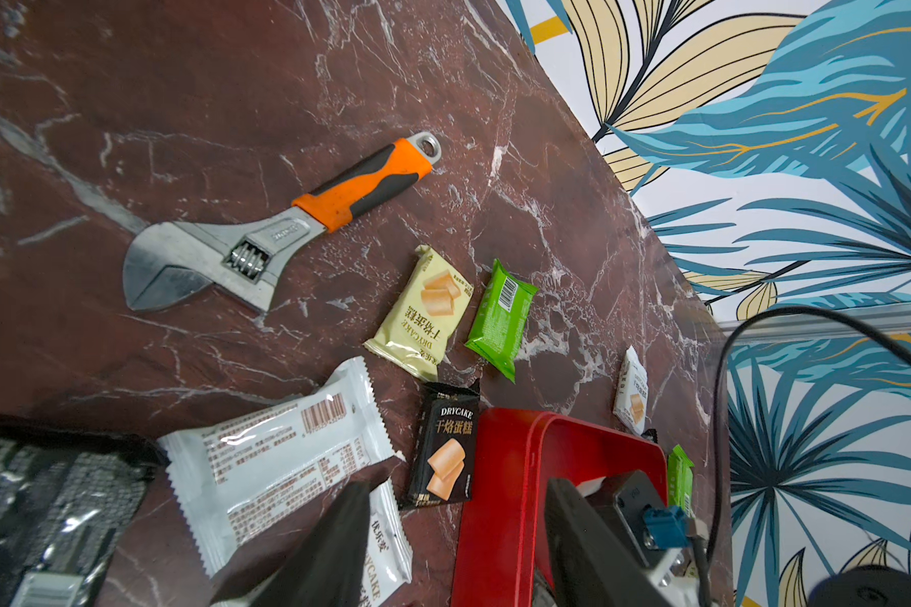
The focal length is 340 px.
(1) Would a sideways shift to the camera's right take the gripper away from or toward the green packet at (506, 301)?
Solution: Toward
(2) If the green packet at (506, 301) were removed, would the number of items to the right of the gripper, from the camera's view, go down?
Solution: Yes
